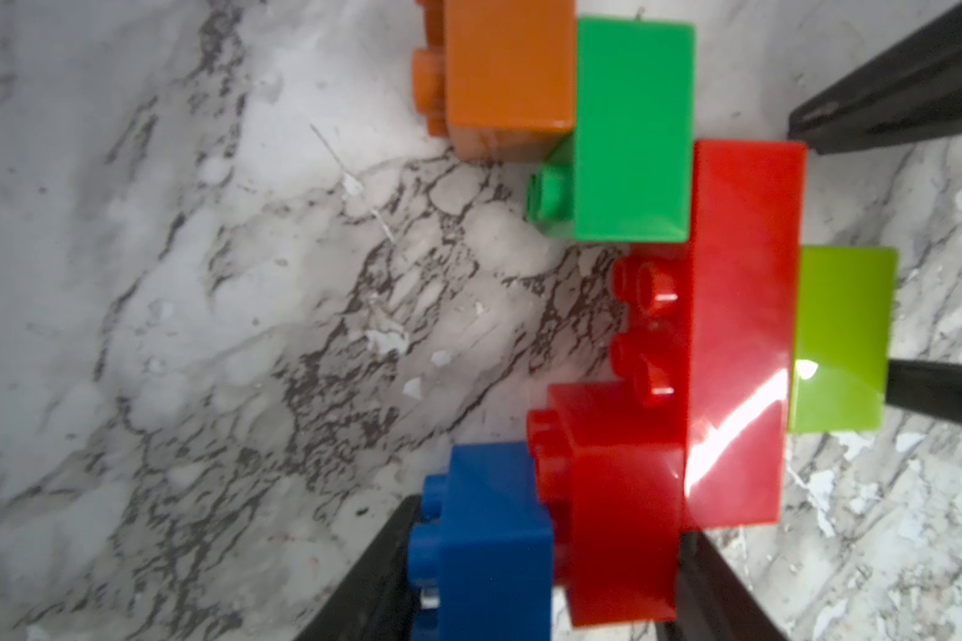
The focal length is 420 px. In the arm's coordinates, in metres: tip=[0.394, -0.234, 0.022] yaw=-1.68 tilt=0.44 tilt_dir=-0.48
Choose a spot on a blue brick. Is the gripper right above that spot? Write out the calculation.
Blue brick: at (481, 546)
Going straight down, the gripper lands at: (534, 512)
Gap right in the image ~ -0.013 m
Gap up in the image ~ 0.012 m, ignoring height (the point only appears below the landing spot because of the viewpoint)
Image right, in the arm's axes = (cos(yaw), sin(yaw)) = (cos(-1.68), sin(-1.68)) = (-0.109, -0.994)
Image up, in the arm's axes = (-sin(yaw), cos(yaw)) = (0.994, -0.109)
Move = gap right * image right + gap up * image up = -0.013 * (-0.109, -0.994) + 0.012 * (0.994, -0.109) = (0.013, 0.012) m
Target = tip + move = (0.394, -0.234) + (0.013, 0.012) = (0.407, -0.222) m
Distance to move = sqrt(0.013**2 + 0.012**2) = 0.018 m
Lined up (within 0.02 m)? 0.018 < 0.02, so yes
